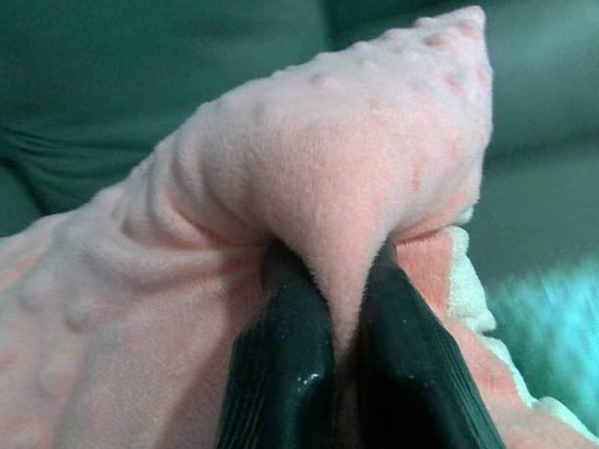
Who's closer to the camera, the point at 463,378 or the point at 132,231?
1: the point at 463,378
2: the point at 132,231
-> 1
Now find how far the point at 463,378 is from the point at 132,231.
1: 7 inches
2: 4 inches
-> 2
I'm trying to figure out if the point at 28,187 or the point at 462,361 is closer to the camera. Which?
1: the point at 28,187
2: the point at 462,361
-> 2
5 inches — is the pillow @ 326,177 closer than that to the camera?
1: No
2: Yes
-> 2
What depth does the camera see the point at 412,193 at?
1: 3 inches
2: 7 inches
-> 1
